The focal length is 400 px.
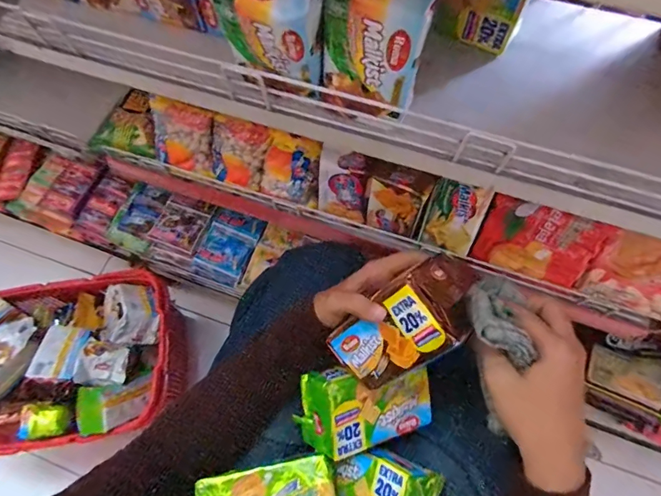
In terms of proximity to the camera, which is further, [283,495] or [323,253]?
[323,253]

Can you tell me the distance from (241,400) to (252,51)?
0.366 metres

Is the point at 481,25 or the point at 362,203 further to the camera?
the point at 362,203

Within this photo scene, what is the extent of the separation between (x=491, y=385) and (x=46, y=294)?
858mm

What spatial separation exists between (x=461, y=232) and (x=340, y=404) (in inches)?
11.36

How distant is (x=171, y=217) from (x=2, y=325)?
1.114 feet

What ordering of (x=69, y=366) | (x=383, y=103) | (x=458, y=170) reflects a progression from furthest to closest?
1. (x=69, y=366)
2. (x=458, y=170)
3. (x=383, y=103)

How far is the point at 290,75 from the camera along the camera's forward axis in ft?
1.152

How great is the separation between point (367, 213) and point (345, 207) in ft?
0.110

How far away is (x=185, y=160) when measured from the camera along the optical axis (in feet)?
2.043

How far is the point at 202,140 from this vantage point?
60.8 centimetres

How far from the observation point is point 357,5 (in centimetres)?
29.1

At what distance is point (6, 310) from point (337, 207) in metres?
0.668

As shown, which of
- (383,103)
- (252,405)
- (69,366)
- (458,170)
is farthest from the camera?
(69,366)

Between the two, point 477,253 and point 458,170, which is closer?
point 458,170

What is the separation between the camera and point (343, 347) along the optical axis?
382 mm

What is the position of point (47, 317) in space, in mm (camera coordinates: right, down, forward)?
(-576, 140, 811)

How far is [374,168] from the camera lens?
0.509 metres

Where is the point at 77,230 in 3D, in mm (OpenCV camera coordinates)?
(-554, -39, 872)

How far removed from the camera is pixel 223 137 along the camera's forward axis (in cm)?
58.1

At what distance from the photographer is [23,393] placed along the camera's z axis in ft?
2.171

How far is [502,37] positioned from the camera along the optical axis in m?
0.400

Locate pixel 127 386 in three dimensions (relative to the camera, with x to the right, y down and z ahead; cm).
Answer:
(-36.0, 24.6, 70.9)
